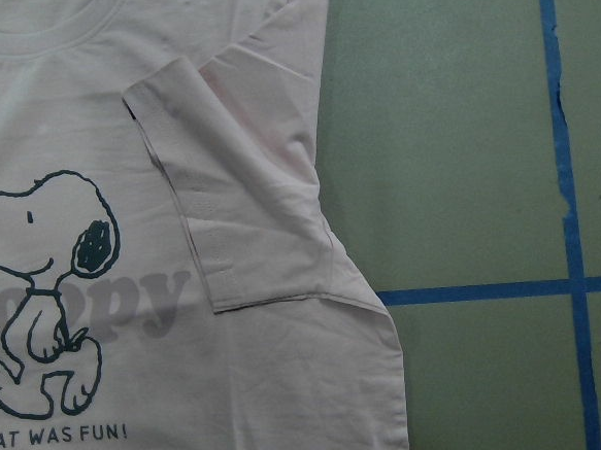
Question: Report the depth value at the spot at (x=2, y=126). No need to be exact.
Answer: It's roughly 350 mm from the lens.

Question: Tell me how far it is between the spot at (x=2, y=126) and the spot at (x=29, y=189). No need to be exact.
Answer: 52 mm or so.

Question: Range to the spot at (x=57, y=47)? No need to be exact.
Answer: The camera is 351 mm from the spot at (x=57, y=47).

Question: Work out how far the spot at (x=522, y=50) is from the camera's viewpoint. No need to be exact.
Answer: About 325 mm from the camera.

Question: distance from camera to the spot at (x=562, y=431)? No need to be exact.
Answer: It's about 303 mm away.

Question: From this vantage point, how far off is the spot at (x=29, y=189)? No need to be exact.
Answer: I'd estimate 345 mm.

